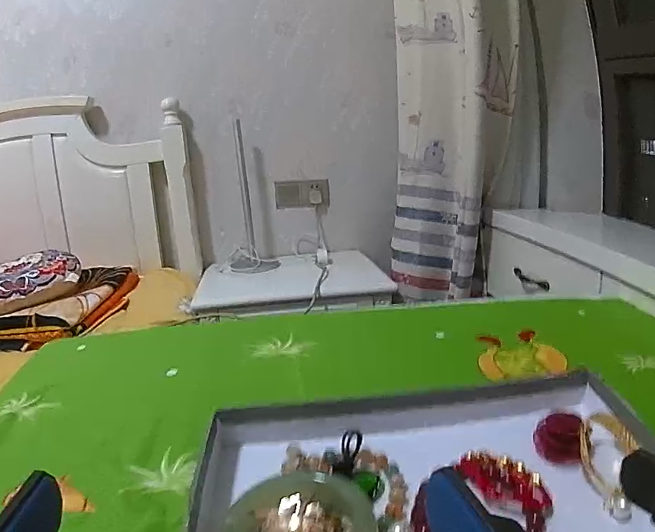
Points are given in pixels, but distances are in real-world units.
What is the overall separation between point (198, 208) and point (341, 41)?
2.405ft

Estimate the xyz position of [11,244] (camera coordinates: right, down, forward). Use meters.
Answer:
(-1.081, -0.125, 1.270)

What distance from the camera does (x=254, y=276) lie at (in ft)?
4.137

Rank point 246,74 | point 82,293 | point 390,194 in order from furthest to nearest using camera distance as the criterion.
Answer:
point 390,194
point 246,74
point 82,293

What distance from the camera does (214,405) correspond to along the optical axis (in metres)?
0.334

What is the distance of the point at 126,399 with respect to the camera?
34.0 centimetres

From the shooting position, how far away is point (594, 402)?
29.1 cm

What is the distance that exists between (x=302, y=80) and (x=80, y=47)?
0.749 metres

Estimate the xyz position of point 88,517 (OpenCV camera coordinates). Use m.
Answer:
(-0.139, 0.147, 0.204)

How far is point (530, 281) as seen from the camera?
32.80 inches

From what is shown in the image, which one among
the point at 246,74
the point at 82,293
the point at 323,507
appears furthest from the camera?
the point at 246,74

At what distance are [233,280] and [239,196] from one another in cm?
31.4

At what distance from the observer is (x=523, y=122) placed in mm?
964

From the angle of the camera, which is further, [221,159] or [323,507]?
[221,159]

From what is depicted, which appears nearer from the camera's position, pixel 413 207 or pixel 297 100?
pixel 413 207

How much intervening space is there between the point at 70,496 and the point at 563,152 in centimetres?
120.4

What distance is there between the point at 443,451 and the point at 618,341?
31.2 cm

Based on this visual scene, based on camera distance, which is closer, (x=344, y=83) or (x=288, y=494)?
(x=288, y=494)

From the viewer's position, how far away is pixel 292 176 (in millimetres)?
1425

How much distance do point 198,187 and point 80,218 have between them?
409 mm

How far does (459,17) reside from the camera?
0.933 m

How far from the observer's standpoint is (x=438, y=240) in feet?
3.780

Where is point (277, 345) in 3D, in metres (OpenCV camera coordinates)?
(-0.050, 0.080, 0.440)
